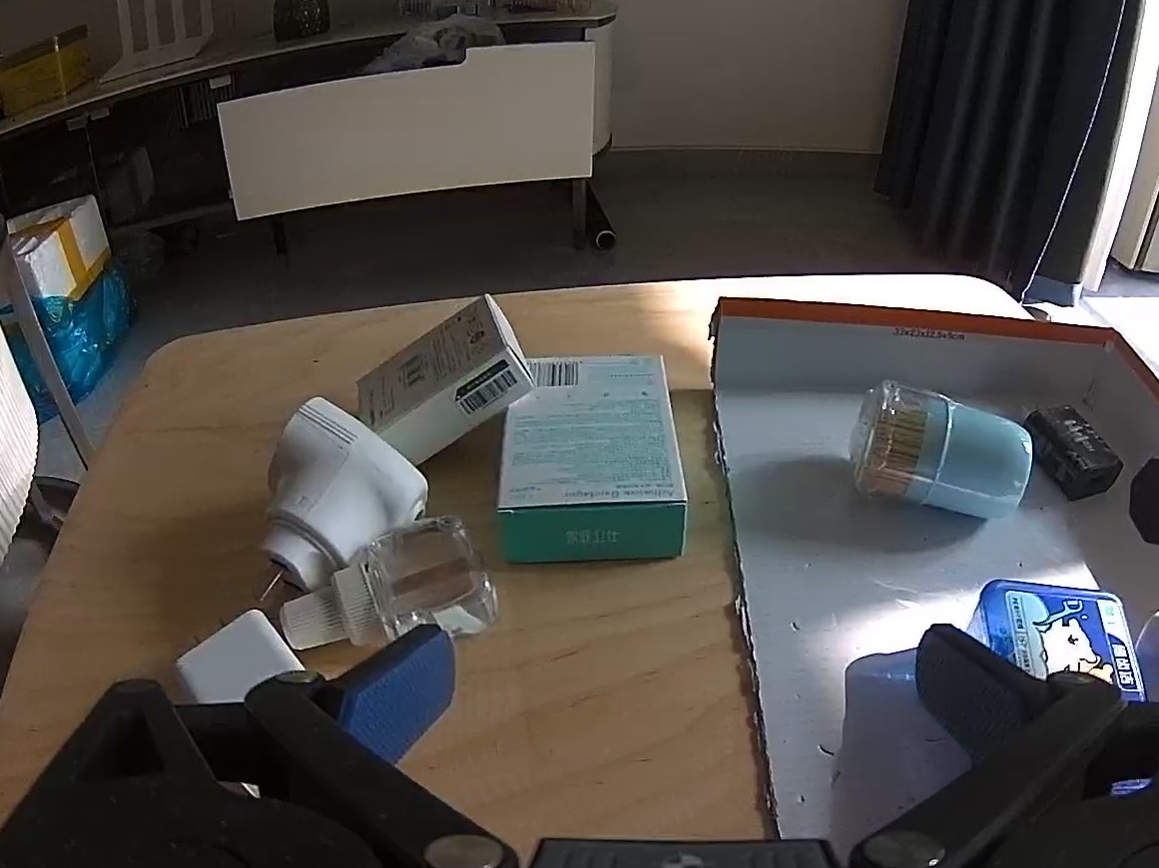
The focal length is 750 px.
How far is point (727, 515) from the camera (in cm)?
29.7
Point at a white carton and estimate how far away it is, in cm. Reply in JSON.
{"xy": [446, 374], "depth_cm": 28.3}
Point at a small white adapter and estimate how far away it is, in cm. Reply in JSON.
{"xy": [238, 659], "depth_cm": 19.8}
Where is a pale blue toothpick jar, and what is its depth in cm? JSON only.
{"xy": [939, 454], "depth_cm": 27.6}
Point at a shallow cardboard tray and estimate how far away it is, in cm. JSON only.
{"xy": [929, 359], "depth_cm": 35.7}
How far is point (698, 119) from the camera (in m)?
1.496
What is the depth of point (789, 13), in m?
1.347
